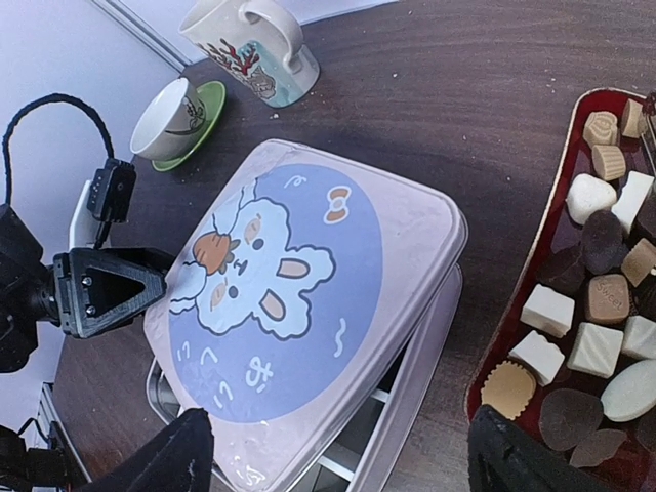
tcp to the chocolate at x=602, y=238 along the approach axis, how far
Answer in mm.
Answer:
76
What's the planar correction from the current tool axis to the red tray at x=598, y=99 in mm?
Answer:
right 177; up 106
To center the gripper on the chocolate at x=602, y=238, go left or right?
Answer:
right
The red tray at x=598, y=99 — how far ahead of the fingertips along the approach axis in mm?
Answer:
135
camera view, up or down, to get the fingers pointed at the chocolate at x=602, y=238
Answer:
up
